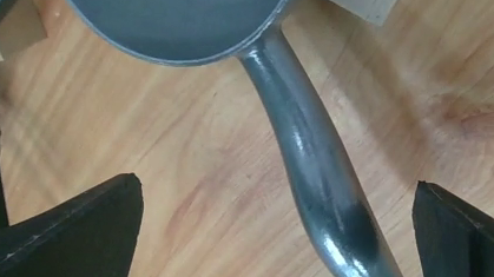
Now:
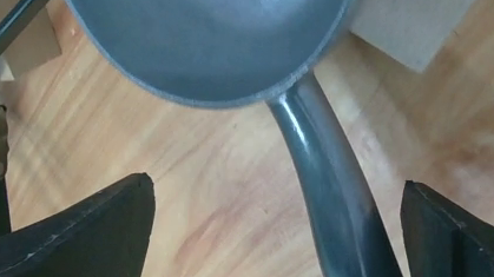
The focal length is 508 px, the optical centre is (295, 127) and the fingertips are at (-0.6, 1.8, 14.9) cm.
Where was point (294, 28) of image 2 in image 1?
out of view
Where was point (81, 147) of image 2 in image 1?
[71, 128]
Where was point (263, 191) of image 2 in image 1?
[245, 156]
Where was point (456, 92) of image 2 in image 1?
[416, 46]
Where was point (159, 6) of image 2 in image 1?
out of view
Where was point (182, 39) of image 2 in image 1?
[159, 7]
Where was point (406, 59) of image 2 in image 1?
[366, 14]
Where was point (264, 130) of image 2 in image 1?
[243, 97]
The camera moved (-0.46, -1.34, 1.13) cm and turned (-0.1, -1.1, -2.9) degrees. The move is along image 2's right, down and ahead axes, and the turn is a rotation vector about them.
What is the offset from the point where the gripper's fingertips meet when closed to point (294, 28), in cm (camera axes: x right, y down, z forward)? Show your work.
Same point in image 1: out of view, so can't triangulate
Depth by eye ≈ 13.1 cm
Right of the camera = (x - centre x) * depth / focal length = (294 - 295) * 13.1 / 508 = 0.0 cm
Down from the camera = (y - centre y) * depth / focal length = (28 - 127) * 13.1 / 508 = -2.6 cm
From the fingertips = (right, down, depth) - fingertips = (0.0, -2.6, 13.1) - (-0.6, 1.8, 14.9) = (0.6, -4.4, -1.8) cm
Would the fingertips close on that exact spot? no
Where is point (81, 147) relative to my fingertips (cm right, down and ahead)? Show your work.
Same point in image 1: (71, 128)
Lens distortion: small
With the camera's turn undone = (71, 128) rotated by (0.1, 1.1, 2.9) degrees = (83, 116)
Shift in y = 116 - 147 = -31 px
Pixels from centre = 116 - 127 = -11 px
Depth = (focal length * move down - pixels from centre * move ahead) / shift = (508 * (-1.34) - (-11) * 1.13) / (-31) = (-680.72 - (-12.43)) / (-31) = -668.29 / (-31) = 21.6 cm
Right of the camera = (x - centre x) * depth / focal length = (81 - 295) * 21.6 / 508 = -9.1 cm
Down from the camera = (y - centre y) * depth / focal length = (147 - 127) * 21.6 / 508 = 0.9 cm
From the fingertips = (right, down, depth) - fingertips = (-9.1, 0.9, 21.6) - (-0.6, 1.8, 14.9) = (-8.5, -0.9, 6.7) cm
Would the fingertips close on that exact spot? no
